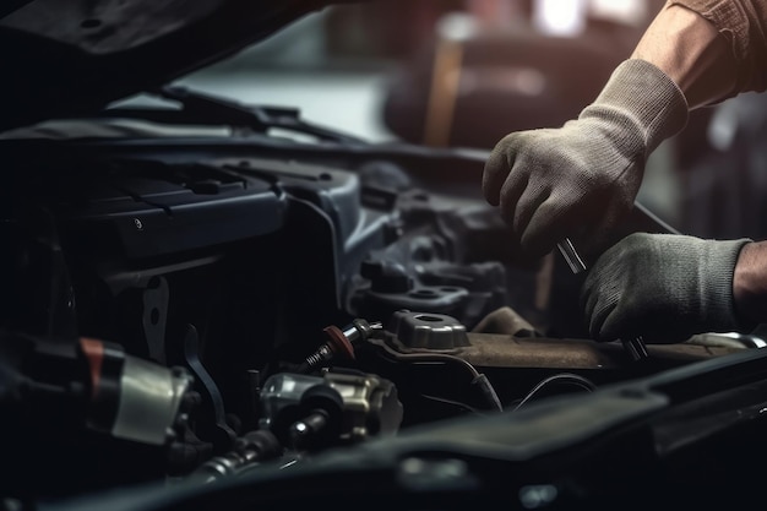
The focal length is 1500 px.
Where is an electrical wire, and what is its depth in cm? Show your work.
Pixel: (559, 380)
Endpoints: (513, 408), (589, 380)
Apparent size = √((589 - 513)² + (408 - 380)²) = 81 px
Real size ≈ 6.3 cm
Distance from the camera = focal length · real size / apparent size = 1500 · 6.3 / 81 = 116.7 cm
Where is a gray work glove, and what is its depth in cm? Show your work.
Pixel: (583, 162)
Endpoints: (510, 226), (674, 83)
Apparent size = √((674 - 510)² + (226 - 83)²) = 218 px
Real size ≈ 18.0 cm
Distance from the camera = focal length · real size / apparent size = 1500 · 18.0 / 218 = 123.9 cm
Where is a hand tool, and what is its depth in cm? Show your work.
Pixel: (580, 267)
Endpoints: (561, 240), (643, 358)
Apparent size = √((643 - 561)² + (358 - 240)²) = 144 px
Real size ≈ 11.8 cm
Distance from the camera = focal length · real size / apparent size = 1500 · 11.8 / 144 = 122.9 cm
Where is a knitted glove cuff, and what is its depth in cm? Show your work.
Pixel: (638, 108)
Endpoints: (578, 118), (684, 97)
Apparent size = √((684 - 578)² + (118 - 97)²) = 108 px
Real size ≈ 9.2 cm
Distance from the camera = focal length · real size / apparent size = 1500 · 9.2 / 108 = 127.8 cm
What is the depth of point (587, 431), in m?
0.912
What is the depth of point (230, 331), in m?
1.260
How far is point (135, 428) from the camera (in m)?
0.981
